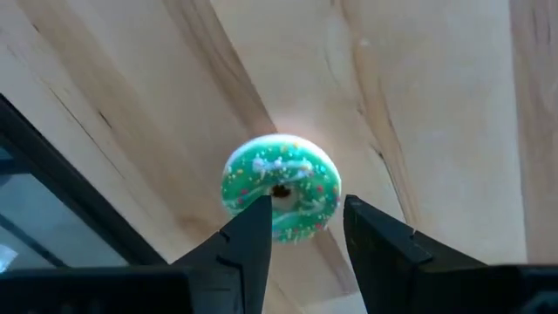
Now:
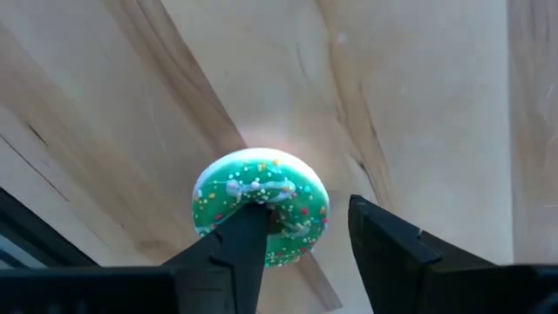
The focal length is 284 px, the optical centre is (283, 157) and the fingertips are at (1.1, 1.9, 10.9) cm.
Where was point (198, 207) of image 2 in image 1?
[227, 181]
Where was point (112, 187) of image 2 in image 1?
[160, 166]
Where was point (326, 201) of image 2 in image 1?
[338, 182]
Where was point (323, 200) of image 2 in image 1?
[335, 180]
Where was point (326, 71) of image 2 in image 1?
[350, 70]
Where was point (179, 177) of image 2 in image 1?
[214, 155]
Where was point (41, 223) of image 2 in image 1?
[101, 199]
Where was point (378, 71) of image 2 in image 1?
[396, 70]
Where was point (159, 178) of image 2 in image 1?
[198, 157]
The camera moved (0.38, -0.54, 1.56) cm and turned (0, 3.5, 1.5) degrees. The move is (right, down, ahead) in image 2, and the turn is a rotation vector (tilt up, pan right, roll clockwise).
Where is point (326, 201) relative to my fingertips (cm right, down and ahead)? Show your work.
Same point in image 1: (338, 182)
Lens distortion: small
Without the rotation = (338, 182) rotated by (0, -3.5, -1.5) degrees = (321, 181)
Disparity in y = 181 - 201 = -20 px
Pixels from centre = 181 - 157 = 24 px
Depth = (focal length × move down - pixels from centre × move ahead) / disparity = (284 × (-0.54) - 24 × 1.56) / (-20) = (-153.36 - 37.44) / (-20) = -190.8 / (-20) = 9.5 cm
Right of the camera = (x - centre x) × depth / focal length = (326 - 283) × 9.5 / 284 = 1.4 cm
Down from the camera = (y - centre y) × depth / focal length = (201 - 157) × 9.5 / 284 = 1.5 cm
From the fingertips = (right, down, depth) - fingertips = (1.4, 1.5, 9.5) - (1.1, 1.9, 10.9) = (0.3, -0.4, -1.4) cm
Is that point where the fingertips would close? yes
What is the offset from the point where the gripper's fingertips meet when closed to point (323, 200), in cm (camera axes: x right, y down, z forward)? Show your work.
Same point in image 1: (335, 180)
Lens distortion: small
Without the rotation = (335, 180) rotated by (0, -3.5, -1.5) degrees = (318, 179)
Disparity in y = 179 - 200 = -21 px
Pixels from centre = 179 - 157 = 22 px
Depth = (focal length × move down - pixels from centre × move ahead) / disparity = (284 × (-0.54) - 22 × 1.56) / (-21) = (-153.36 - 34.32) / (-21) = -187.68 / (-21) = 8.9 cm
Right of the camera = (x - centre x) × depth / focal length = (323 - 283) × 8.9 / 284 = 1.3 cm
Down from the camera = (y - centre y) × depth / focal length = (200 - 157) × 8.9 / 284 = 1.3 cm
From the fingertips = (right, down, depth) - fingertips = (1.3, 1.3, 8.9) - (1.1, 1.9, 10.9) = (0.2, -0.6, -2.0) cm
Is that point where the fingertips would close? maybe
